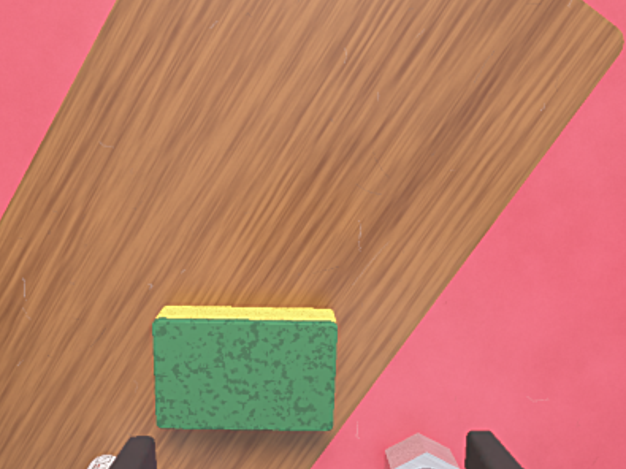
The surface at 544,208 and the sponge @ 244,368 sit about 17.9 cm from each other.
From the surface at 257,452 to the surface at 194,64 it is 21.8 cm.
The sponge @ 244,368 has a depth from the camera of 27.4 cm.
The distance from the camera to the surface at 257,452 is 31.2 cm.
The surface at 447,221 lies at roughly 29.2 cm from the camera.
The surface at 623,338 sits 31.0 cm from the camera.
